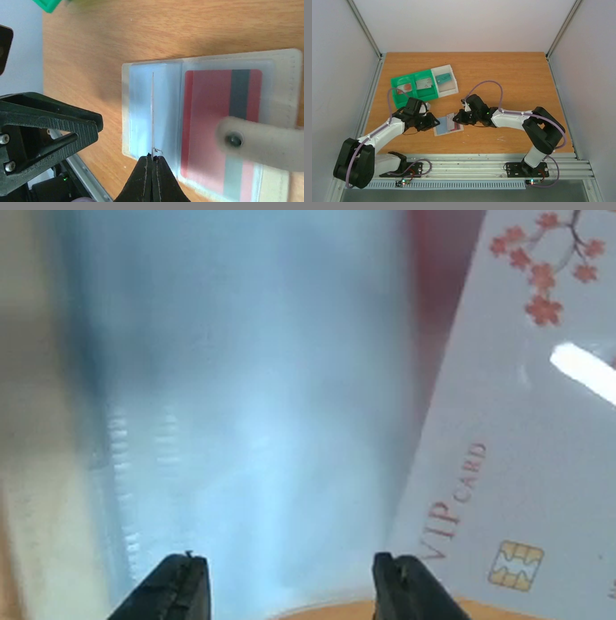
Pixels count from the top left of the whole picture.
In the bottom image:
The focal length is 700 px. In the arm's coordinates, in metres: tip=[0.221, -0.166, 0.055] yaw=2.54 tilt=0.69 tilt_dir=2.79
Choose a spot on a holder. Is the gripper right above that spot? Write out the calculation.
Holder: at (241, 407)
Going straight down, the gripper lands at: (151, 481)
Error right in the image ≈ 0.018 m
Error up in the image ≈ 0.010 m
Image right, in the arm's axes = (cos(yaw), sin(yaw)) = (cos(2.54), sin(2.54)) = (-0.824, 0.566)
Image up, in the arm's axes = (-sin(yaw), cos(yaw)) = (-0.566, -0.824)
Move = error right × image right + error up × image up = 0.018 × (-0.824, 0.566) + 0.010 × (-0.566, -0.824) = (-0.020, 0.002) m
New position = tip + move = (0.221, -0.166) + (-0.020, 0.002) = (0.201, -0.164) m
Distance to move = √((-0.020)² + 0.002²) = 0.02010 m
Lined up (within 0.02 m)? 0.02010 ≥ 0.02, so no
